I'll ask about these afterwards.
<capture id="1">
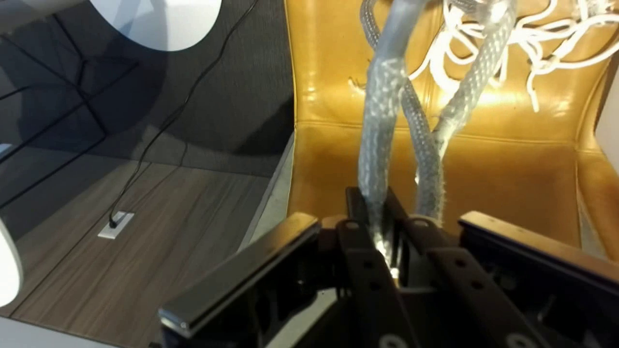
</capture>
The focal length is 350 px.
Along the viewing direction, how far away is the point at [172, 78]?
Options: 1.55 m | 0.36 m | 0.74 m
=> 1.55 m
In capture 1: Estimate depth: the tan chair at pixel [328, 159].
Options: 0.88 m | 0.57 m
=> 0.57 m
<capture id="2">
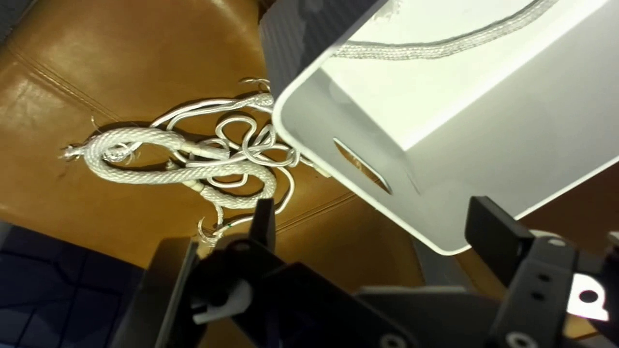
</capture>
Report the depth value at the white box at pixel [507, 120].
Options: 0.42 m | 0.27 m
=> 0.42 m
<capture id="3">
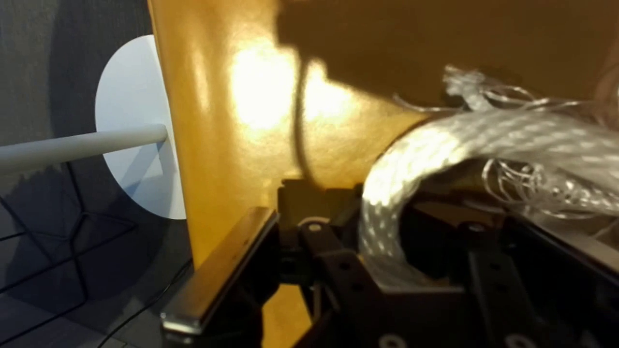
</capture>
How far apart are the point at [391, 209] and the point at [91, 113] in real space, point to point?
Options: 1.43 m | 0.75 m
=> 1.43 m
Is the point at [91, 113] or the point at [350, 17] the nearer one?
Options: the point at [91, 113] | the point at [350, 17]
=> the point at [350, 17]
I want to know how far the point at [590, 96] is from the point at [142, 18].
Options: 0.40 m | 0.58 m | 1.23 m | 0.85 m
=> 1.23 m
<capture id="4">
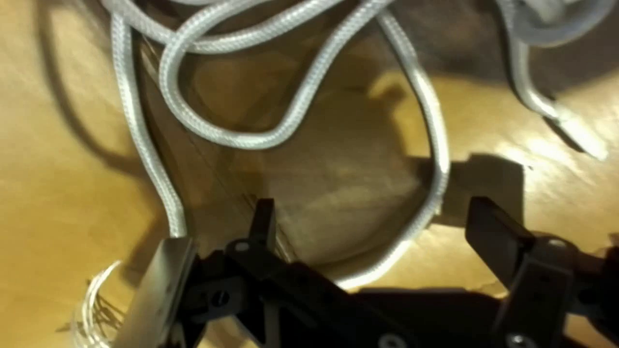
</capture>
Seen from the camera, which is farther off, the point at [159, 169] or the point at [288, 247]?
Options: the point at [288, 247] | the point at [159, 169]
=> the point at [288, 247]
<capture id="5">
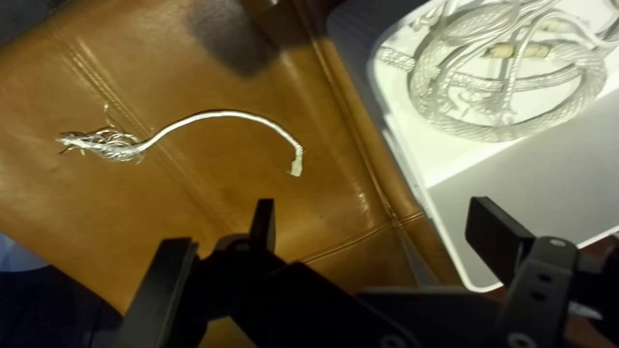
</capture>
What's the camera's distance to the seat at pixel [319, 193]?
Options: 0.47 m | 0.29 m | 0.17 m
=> 0.47 m
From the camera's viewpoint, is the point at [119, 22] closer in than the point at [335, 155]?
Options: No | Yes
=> Yes
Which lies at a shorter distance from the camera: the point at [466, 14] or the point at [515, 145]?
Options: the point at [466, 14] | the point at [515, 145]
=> the point at [466, 14]
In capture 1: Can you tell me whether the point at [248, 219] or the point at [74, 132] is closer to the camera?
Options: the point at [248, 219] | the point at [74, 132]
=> the point at [248, 219]
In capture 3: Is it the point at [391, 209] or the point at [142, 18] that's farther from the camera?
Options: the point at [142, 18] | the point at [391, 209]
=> the point at [142, 18]
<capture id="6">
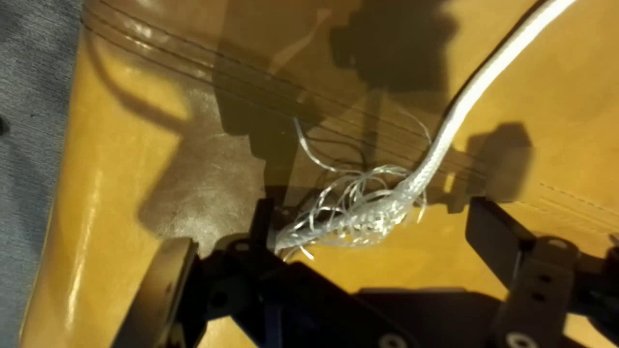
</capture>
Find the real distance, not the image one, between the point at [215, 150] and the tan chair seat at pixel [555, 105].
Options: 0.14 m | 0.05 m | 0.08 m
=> 0.14 m
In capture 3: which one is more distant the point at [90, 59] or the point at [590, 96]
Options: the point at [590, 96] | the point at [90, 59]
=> the point at [90, 59]
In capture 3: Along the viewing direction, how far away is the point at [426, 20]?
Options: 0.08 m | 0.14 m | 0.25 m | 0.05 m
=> 0.14 m
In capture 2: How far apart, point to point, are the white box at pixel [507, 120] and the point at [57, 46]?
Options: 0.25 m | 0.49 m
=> 0.49 m
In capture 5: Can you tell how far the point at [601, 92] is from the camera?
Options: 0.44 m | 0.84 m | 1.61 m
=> 0.44 m
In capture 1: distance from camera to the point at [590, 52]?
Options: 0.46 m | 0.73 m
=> 0.46 m
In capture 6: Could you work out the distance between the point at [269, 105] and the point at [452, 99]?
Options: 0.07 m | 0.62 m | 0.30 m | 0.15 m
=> 0.07 m
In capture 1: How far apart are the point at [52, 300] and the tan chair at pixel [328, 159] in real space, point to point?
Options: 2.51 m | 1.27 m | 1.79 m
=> 1.27 m
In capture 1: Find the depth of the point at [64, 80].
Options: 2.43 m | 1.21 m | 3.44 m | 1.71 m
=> 1.71 m
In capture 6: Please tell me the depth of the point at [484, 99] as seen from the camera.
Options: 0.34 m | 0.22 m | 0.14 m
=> 0.14 m
